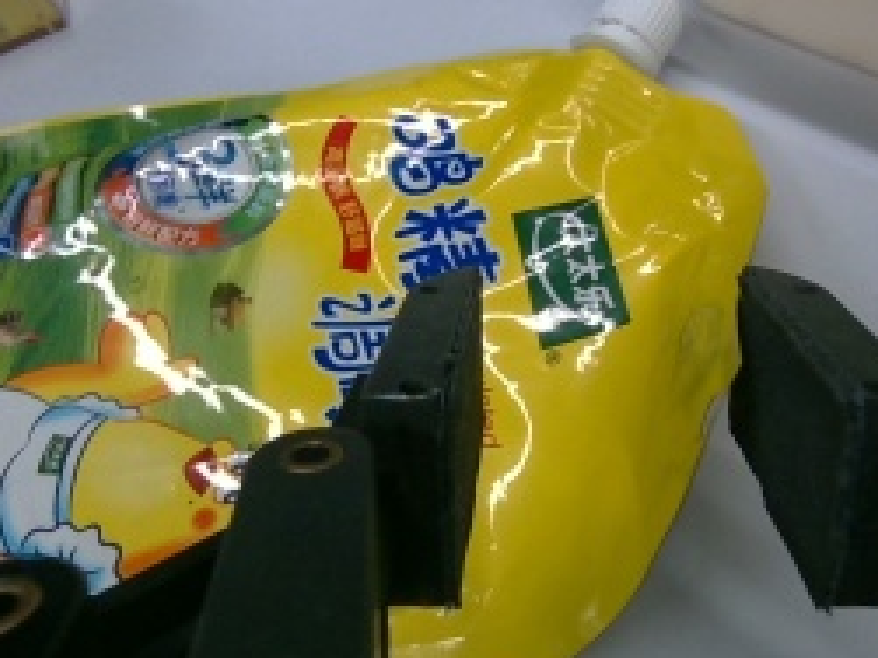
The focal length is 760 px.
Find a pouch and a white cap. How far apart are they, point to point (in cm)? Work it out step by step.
Pouch: at (239, 264), depth ≈ 16.5 cm
White cap: at (631, 15), depth ≈ 17.5 cm
Difference across the image ≈ 10.4 cm
Depth difference = 17.5 − 16.5 = 1.0 cm
Straight-line distance = √(difference across the image² + depth difference²) = √(10.4² + 1.0²) = 10.4 cm
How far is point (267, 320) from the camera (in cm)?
16.1
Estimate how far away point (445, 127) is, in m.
0.181
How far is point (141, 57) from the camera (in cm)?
24.0
